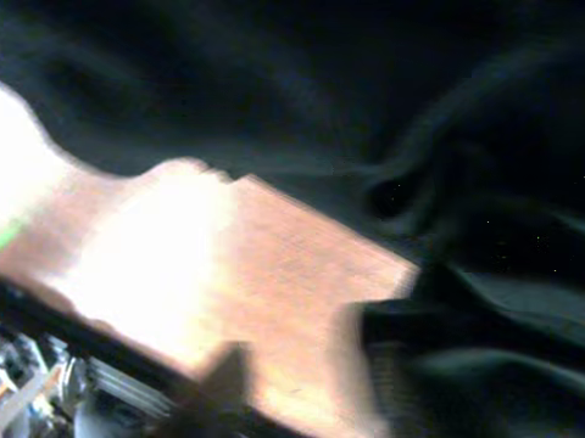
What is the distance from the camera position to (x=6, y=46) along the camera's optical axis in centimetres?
10.2

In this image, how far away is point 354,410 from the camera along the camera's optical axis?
0.263 m

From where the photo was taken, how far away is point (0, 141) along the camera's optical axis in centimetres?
22.5

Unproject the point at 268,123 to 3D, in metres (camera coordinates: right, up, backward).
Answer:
(-0.006, 0.024, -0.098)

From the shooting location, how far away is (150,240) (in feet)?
0.751

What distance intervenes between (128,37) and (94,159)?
0.122 feet

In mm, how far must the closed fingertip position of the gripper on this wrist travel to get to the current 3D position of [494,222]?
64

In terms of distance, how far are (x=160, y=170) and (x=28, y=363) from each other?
30.3cm

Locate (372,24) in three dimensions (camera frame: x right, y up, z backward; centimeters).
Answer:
(1.8, 4.4, -8.9)

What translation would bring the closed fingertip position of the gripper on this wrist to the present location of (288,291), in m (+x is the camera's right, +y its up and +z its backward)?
(-0.007, -0.004, -0.114)

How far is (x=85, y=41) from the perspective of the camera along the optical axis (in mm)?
93

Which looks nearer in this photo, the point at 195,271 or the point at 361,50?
the point at 361,50

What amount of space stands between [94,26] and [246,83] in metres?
0.037

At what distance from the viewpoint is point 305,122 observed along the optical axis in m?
0.097

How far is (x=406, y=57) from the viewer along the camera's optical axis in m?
0.091

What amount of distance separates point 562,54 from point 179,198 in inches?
6.40

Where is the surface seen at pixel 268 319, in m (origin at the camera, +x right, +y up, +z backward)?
(-0.013, -0.059, -0.232)

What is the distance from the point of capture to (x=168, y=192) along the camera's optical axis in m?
0.197

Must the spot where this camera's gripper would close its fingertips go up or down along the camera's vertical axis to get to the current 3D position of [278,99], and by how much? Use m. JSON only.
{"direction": "up", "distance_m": 0.063}

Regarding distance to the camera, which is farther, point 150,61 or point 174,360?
point 174,360

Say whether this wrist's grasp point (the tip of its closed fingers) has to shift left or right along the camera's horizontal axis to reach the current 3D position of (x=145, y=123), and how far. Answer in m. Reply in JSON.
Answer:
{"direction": "left", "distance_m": 0.042}

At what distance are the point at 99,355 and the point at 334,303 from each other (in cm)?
24.4

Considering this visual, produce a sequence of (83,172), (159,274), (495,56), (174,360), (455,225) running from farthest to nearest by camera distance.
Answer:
(174,360)
(159,274)
(83,172)
(455,225)
(495,56)

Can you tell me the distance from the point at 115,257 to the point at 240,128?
0.191 m

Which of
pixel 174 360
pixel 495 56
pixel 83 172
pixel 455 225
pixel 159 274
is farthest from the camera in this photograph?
pixel 174 360

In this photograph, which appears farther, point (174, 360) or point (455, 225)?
point (174, 360)

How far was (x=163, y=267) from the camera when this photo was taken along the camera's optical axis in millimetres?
241
